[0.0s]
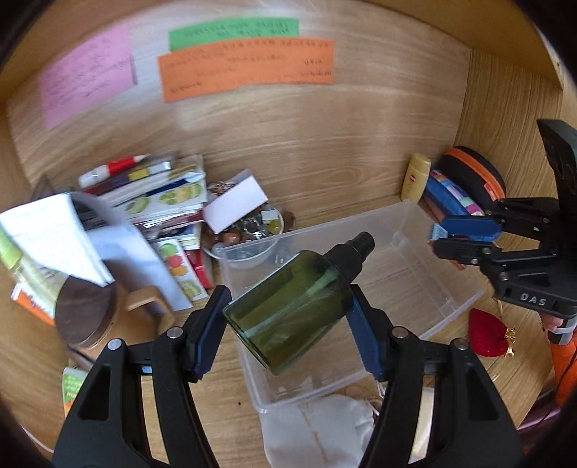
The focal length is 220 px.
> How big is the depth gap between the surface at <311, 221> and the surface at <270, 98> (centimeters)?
13.2 cm.
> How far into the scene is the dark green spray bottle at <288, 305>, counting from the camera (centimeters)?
8.4 cm.
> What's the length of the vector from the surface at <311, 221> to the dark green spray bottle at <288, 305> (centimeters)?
28.5 cm.
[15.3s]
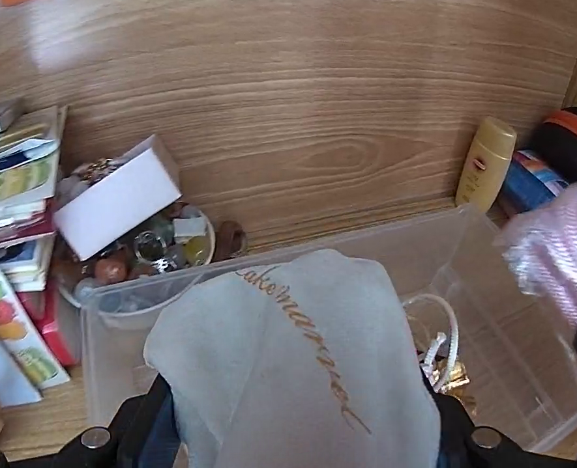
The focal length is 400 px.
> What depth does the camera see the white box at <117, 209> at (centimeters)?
20.7 cm.
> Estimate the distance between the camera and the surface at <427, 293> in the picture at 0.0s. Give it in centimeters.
25.2 cm.
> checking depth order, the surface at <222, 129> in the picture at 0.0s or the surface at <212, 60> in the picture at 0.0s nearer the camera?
The surface at <212, 60> in the picture at 0.0s.
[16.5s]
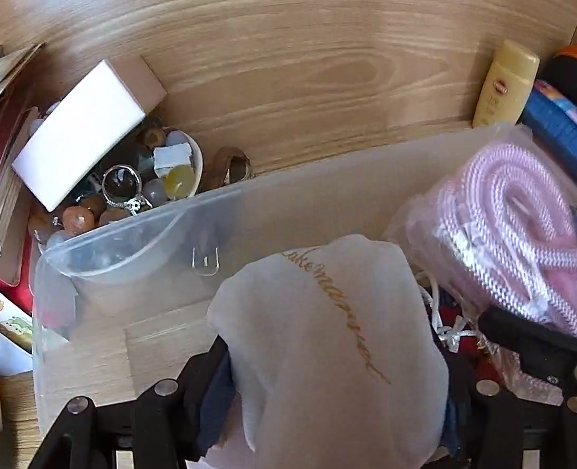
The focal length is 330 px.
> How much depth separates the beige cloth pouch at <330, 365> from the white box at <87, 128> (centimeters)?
3.9 cm.
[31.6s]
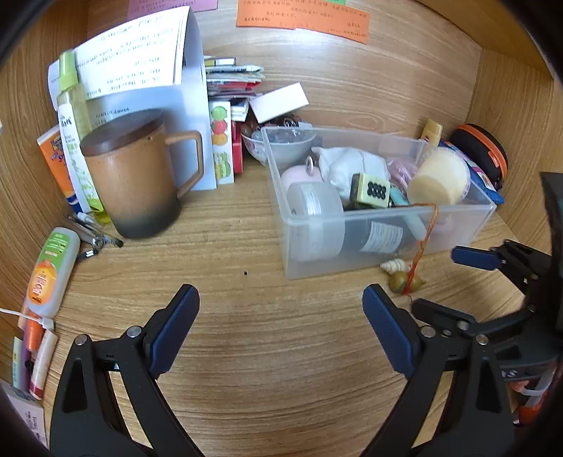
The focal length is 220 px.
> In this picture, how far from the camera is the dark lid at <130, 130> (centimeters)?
12.6 cm.
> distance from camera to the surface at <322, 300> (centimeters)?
16.6 cm.
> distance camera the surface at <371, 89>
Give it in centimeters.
30.1 cm.
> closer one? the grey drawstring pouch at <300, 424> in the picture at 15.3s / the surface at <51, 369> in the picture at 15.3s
The grey drawstring pouch at <300, 424> in the picture at 15.3s.
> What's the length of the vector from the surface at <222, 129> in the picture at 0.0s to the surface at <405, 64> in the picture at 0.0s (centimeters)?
28.7 cm.
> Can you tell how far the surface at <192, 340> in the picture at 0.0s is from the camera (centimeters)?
6.9 cm.
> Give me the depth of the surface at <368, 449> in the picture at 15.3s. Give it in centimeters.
7.0 cm.
